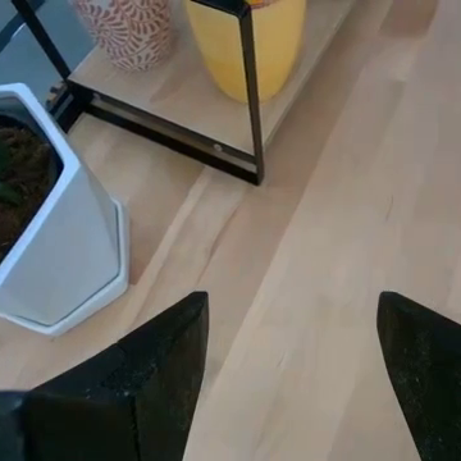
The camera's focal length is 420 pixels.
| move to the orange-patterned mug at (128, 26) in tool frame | Left by 4 in; up by 4 in; forward by 11 in |
